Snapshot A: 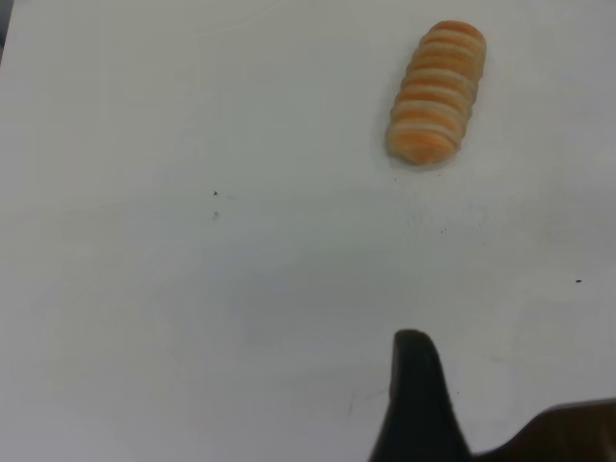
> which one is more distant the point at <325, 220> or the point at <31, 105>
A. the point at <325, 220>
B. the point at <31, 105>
B
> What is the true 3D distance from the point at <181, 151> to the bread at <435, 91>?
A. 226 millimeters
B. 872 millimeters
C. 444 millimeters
A
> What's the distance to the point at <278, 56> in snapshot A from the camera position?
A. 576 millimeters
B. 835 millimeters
A
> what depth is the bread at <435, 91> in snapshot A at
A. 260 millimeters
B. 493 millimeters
B
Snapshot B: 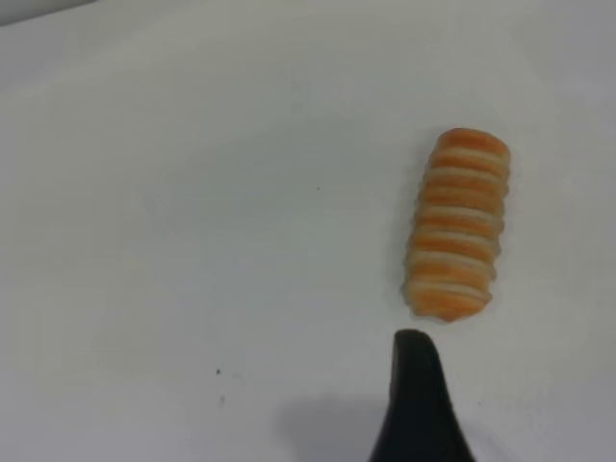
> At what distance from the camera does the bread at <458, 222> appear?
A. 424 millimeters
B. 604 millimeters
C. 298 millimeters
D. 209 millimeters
A
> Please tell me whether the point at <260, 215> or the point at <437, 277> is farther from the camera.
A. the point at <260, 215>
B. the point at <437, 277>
A
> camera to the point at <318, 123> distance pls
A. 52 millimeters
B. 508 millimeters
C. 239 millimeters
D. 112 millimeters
B
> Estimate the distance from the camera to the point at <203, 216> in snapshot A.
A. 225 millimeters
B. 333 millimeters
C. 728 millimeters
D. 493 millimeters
D
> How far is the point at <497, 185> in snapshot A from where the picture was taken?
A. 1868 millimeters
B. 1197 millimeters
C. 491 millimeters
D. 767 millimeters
C
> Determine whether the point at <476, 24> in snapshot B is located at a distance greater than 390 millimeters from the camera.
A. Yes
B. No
A
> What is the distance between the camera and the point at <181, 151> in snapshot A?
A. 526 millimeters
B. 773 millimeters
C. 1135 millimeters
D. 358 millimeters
A
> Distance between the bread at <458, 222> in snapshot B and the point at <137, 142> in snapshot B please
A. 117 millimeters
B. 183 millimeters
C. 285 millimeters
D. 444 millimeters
C
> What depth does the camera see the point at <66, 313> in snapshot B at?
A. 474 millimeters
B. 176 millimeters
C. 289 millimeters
A
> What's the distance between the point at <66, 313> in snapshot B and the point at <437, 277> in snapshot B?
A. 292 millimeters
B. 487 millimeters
A
